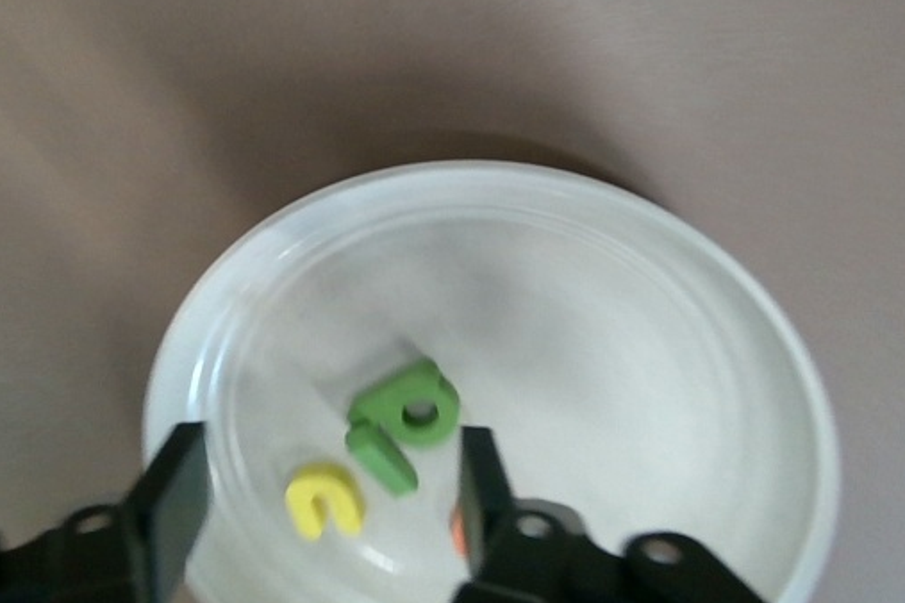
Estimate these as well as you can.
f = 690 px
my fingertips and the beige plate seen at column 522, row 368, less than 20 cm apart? yes
